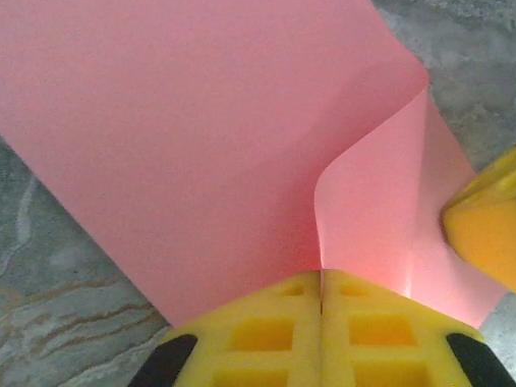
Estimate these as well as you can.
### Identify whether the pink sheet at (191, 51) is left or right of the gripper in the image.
left

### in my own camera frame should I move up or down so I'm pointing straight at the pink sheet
up

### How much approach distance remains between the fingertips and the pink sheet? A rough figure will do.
around 1 inch

